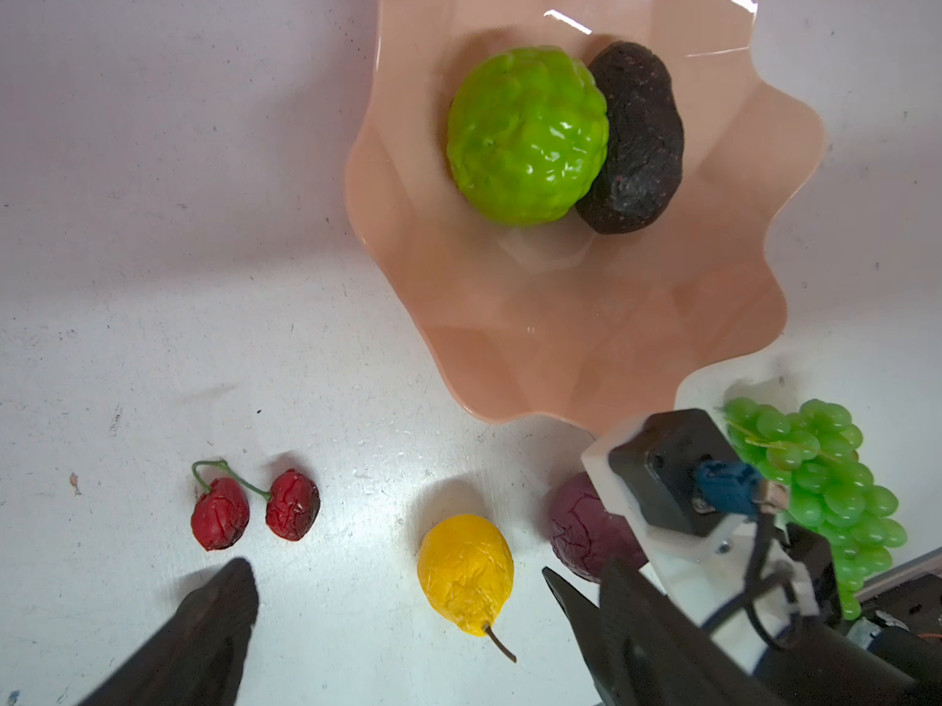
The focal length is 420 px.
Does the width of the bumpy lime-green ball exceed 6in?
no

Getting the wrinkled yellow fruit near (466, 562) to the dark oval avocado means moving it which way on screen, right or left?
right

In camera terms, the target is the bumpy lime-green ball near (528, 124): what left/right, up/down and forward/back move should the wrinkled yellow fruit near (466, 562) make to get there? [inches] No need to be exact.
1in to the right, then 8in up, then 2in back

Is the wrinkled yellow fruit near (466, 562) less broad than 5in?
yes

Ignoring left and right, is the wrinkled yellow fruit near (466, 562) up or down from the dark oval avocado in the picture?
down

